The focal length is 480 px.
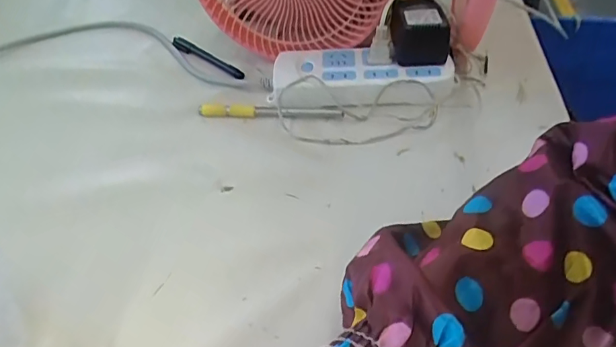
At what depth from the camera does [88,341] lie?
12.79 inches

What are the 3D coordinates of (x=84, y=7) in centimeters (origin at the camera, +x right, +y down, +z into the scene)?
(-38.0, -28.1, 81.0)

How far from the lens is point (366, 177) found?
1.359 ft

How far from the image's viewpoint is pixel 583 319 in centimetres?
26.3

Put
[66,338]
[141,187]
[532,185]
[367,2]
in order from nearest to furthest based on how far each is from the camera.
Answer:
[532,185]
[66,338]
[141,187]
[367,2]

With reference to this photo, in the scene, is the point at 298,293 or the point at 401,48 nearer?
the point at 298,293

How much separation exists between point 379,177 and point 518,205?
15.4 centimetres

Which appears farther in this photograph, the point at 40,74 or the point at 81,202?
the point at 40,74

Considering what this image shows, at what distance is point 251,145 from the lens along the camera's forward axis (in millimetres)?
458

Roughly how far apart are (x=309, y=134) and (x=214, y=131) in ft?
0.314

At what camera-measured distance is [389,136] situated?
45.4cm

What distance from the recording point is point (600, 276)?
25.7cm

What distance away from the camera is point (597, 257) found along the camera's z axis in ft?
0.845

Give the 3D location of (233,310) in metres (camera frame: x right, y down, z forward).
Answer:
(-0.052, 0.095, 0.332)

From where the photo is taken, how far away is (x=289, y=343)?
310 mm

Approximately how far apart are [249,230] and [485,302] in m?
0.200

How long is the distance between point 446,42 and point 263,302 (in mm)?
330

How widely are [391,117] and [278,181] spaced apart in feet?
0.434

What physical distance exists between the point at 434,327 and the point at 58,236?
35.8cm

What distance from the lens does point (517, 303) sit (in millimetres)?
247

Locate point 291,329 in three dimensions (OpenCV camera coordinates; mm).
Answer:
(-11, 104, 318)

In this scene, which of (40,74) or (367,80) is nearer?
(367,80)

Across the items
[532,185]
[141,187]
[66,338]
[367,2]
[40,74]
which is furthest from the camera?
[40,74]
